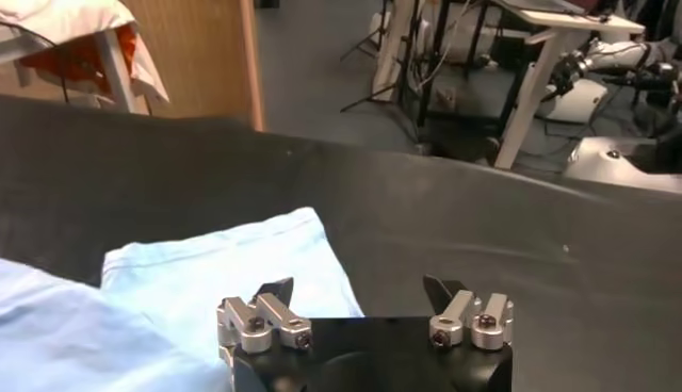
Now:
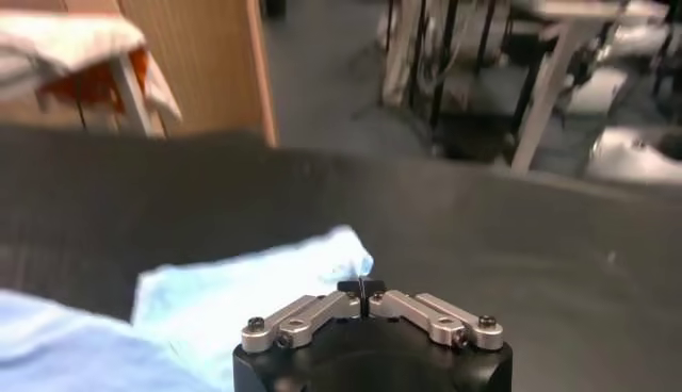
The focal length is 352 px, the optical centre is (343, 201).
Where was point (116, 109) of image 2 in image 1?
[101, 88]
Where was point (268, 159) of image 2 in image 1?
[250, 142]
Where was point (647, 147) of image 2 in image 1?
[621, 156]
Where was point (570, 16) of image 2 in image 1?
[555, 23]
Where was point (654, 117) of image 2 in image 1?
[631, 129]
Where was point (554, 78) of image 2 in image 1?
[538, 83]
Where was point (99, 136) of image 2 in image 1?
[84, 112]
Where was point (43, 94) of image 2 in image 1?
[24, 68]
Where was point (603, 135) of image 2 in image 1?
[582, 143]
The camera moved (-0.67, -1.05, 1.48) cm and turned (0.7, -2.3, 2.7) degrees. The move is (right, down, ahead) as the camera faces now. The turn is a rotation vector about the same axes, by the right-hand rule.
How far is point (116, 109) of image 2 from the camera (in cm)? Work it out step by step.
Same point in image 1: (101, 88)
Lens distortion: small
With the camera's turn undone = (101, 88) rotated by (-0.7, 2.3, -2.7) degrees = (117, 106)
Parallax in y = 106 - 109 = -3 px, too small to triangulate
Estimated depth ~ 104.5 cm
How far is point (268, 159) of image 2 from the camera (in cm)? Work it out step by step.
Same point in image 1: (250, 142)
Lens distortion: small
With the camera's turn undone = (250, 142) rotated by (-0.7, 2.3, -2.7) degrees = (263, 151)
Parallax in y = 151 - 159 = -8 px, too small to triangulate
Estimated depth ~ 38.9 cm
